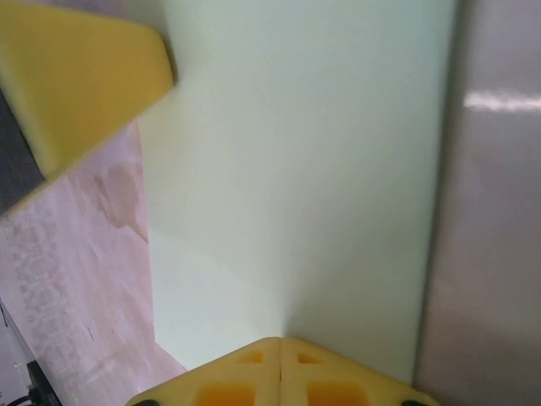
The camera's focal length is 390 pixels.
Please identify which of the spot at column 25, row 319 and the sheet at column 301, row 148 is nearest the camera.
The sheet at column 301, row 148
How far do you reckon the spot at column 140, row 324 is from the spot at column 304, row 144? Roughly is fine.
12 cm
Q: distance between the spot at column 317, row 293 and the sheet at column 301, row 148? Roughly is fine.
3 cm
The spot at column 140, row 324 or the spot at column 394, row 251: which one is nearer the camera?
The spot at column 394, row 251
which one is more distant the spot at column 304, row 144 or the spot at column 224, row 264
The spot at column 224, row 264
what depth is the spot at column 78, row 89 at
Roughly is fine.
8 cm
